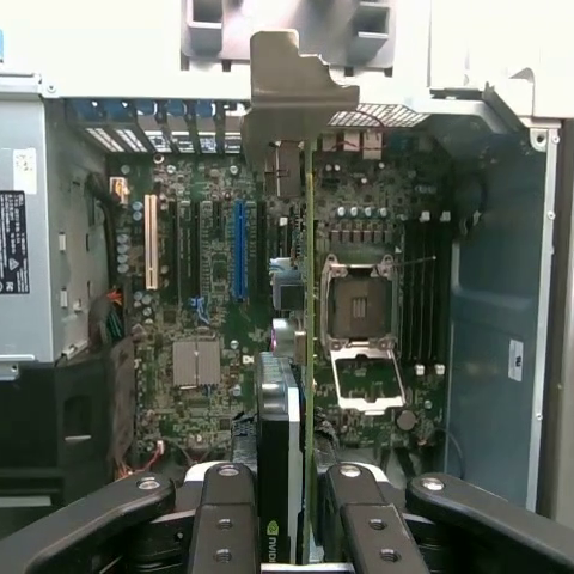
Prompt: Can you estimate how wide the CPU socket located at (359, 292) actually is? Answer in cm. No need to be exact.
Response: 7 centimeters.

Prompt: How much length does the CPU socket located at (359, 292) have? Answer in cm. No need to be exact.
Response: 14 centimeters.

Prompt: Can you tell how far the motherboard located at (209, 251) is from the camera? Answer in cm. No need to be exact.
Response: 45 centimeters.

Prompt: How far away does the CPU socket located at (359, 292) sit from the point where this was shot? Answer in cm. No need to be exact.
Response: 46 centimeters.

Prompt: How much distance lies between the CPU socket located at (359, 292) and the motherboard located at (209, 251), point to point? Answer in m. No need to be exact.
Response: 0.15 meters.

